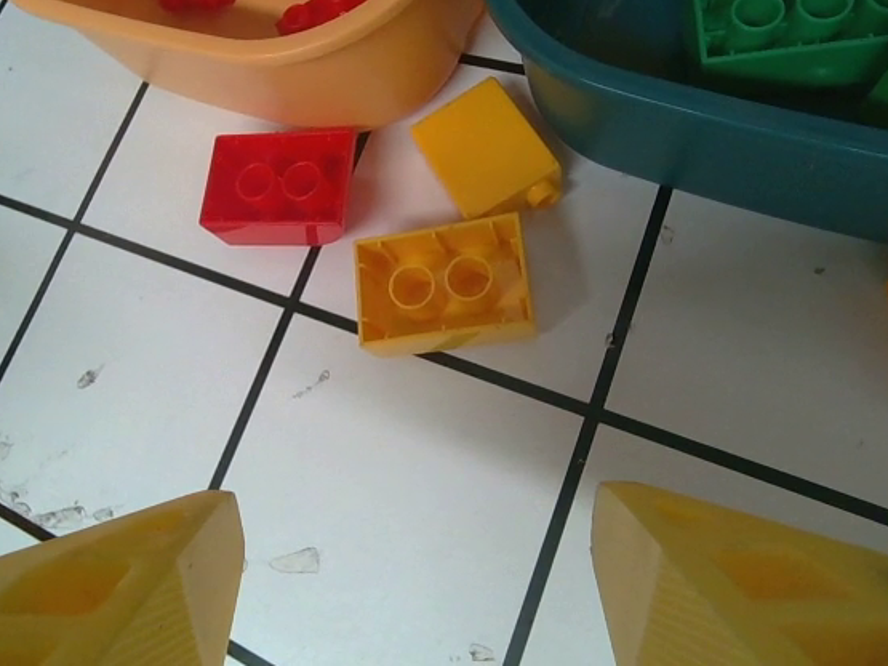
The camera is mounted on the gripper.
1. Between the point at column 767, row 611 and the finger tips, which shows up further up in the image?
In the image, the finger tips appear further up.
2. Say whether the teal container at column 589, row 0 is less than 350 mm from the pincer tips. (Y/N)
Y.
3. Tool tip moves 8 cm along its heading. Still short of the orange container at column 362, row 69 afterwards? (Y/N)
Y.
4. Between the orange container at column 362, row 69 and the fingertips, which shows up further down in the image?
The fingertips are further down in the image.
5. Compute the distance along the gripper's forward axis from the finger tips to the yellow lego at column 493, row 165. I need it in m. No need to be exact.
Around 0.12 m to go.
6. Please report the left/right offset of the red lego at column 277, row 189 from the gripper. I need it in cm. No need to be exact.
4 cm to the left or so.
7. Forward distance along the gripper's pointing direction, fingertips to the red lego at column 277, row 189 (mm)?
I'd say 122 mm.
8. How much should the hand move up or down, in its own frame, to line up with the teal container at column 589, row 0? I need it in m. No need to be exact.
The up/down move of the end effector in its own frame that lines it up with the teal container at column 589, row 0 is 0.06 m up.
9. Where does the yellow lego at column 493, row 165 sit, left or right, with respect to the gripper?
I'd say right.
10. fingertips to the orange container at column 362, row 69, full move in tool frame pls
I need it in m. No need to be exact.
Move the gripper 0.01 m to the left, 0.05 m up and 0.11 m forward.
